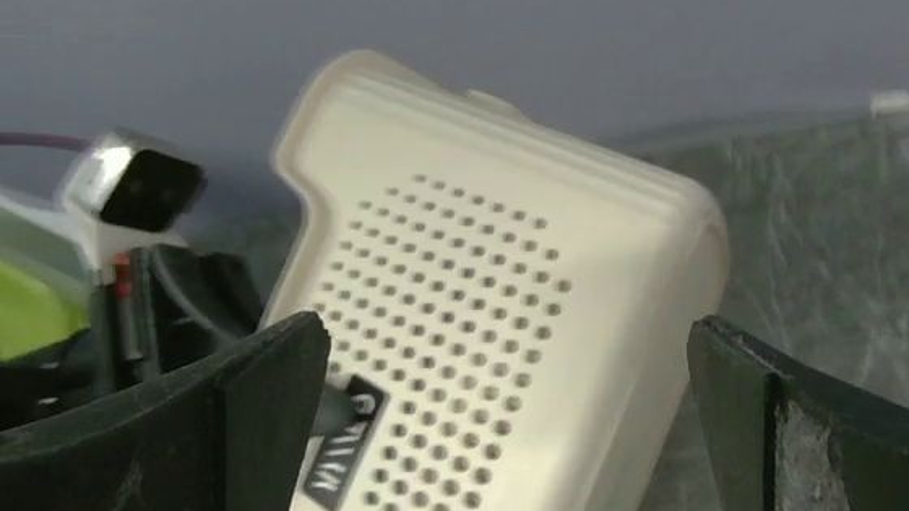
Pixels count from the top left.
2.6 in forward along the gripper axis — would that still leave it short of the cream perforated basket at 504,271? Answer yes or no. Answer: yes
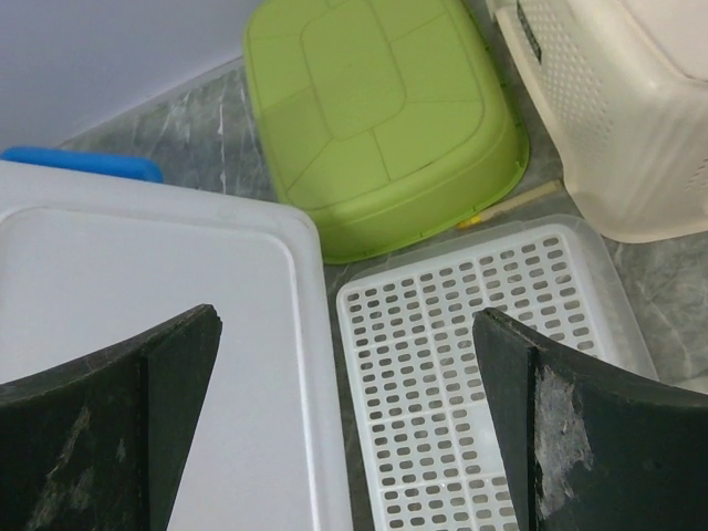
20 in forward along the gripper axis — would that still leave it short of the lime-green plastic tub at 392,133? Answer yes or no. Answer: no
